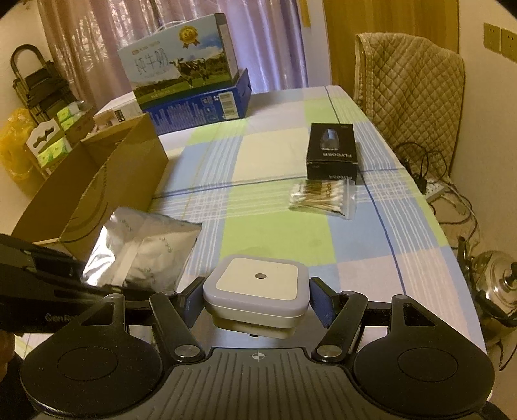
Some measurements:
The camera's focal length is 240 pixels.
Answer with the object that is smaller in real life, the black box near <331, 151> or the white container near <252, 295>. the white container
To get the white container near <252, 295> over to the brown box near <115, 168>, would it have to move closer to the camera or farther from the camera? farther
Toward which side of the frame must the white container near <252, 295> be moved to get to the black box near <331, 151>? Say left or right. right
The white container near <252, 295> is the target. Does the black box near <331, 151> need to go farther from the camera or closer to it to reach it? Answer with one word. closer
